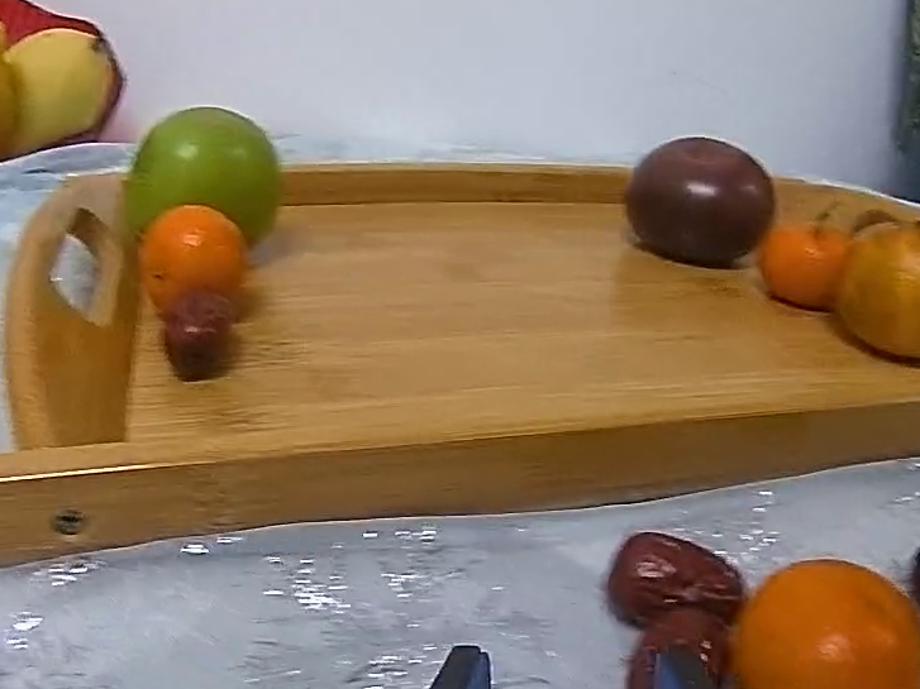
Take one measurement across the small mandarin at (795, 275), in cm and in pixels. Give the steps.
True size ≈ 3.2 cm
Edge pixels: (787, 303), (811, 225)
Apparent size = √((811 − 787)² + (303 − 225)²) = 82 px
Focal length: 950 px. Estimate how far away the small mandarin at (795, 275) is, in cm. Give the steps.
Distance = focal length × true size ÷ apparent size = 950 × 3.2 ÷ 82 = 37.1 cm
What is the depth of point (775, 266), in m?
0.35
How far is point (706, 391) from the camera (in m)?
0.28
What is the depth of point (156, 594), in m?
0.18
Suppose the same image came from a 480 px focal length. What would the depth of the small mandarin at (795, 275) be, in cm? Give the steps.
Distance = focal length × true size ÷ apparent size = 480 × 3.2 ÷ 82 = 18.7 cm
